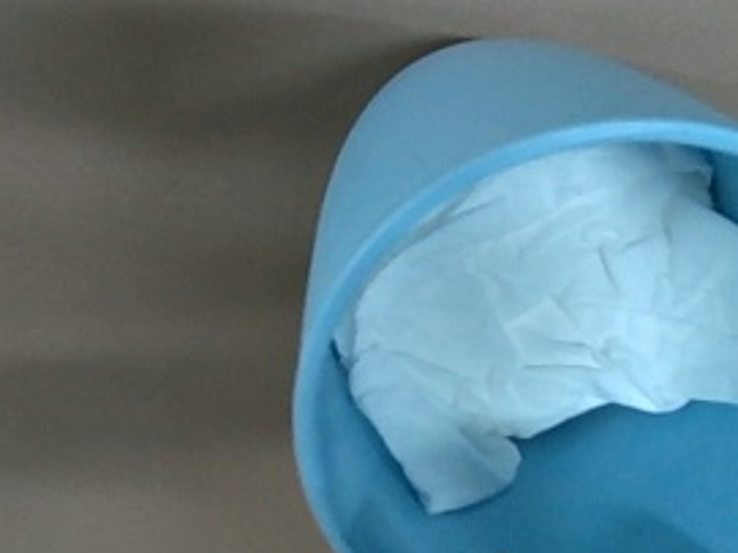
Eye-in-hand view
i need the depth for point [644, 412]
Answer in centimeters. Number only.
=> 18.9
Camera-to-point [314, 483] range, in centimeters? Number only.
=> 14.9
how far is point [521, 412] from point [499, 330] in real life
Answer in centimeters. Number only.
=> 1.4
